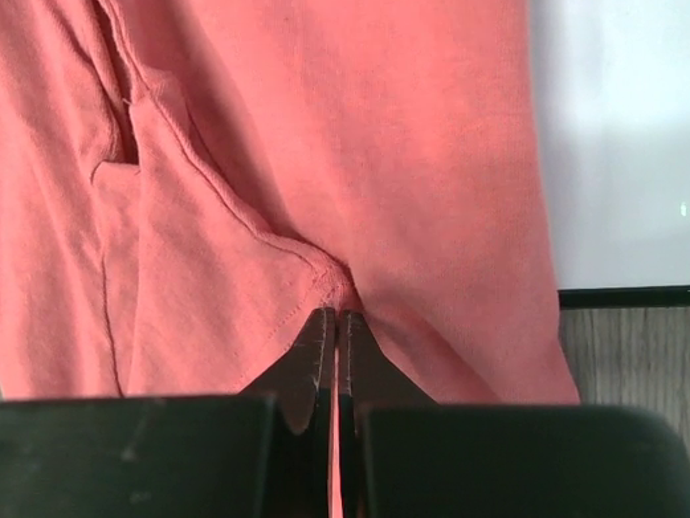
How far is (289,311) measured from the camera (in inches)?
6.28

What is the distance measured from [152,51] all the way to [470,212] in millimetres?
100

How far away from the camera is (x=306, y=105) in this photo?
0.133 meters

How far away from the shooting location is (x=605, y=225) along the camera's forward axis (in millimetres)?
134

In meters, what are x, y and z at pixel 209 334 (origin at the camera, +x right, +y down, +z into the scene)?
(-0.045, 0.025, 0.172)

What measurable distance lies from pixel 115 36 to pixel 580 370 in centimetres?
16.6

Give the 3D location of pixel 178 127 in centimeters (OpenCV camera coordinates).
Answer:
(-4.7, -3.7, 14.7)

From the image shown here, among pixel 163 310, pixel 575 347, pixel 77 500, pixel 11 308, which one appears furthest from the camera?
pixel 11 308

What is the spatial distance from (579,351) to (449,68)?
89 millimetres

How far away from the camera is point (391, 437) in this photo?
0.034 metres

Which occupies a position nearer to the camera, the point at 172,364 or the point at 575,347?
the point at 575,347

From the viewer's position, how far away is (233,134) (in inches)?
6.00

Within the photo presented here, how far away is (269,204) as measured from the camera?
15.3 centimetres

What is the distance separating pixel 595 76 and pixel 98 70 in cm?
14.1

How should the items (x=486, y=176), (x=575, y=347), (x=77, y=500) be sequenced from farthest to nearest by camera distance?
(x=575, y=347)
(x=486, y=176)
(x=77, y=500)

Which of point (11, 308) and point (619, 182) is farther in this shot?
point (11, 308)

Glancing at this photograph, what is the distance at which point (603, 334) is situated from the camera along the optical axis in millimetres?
146

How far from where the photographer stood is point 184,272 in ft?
0.540

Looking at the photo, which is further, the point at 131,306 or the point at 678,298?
the point at 131,306

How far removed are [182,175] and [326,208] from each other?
4.6cm

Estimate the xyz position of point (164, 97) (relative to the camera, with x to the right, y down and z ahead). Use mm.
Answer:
(-51, -45, 145)

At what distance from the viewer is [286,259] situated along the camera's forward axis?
15.3cm

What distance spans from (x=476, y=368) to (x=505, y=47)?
0.271 ft
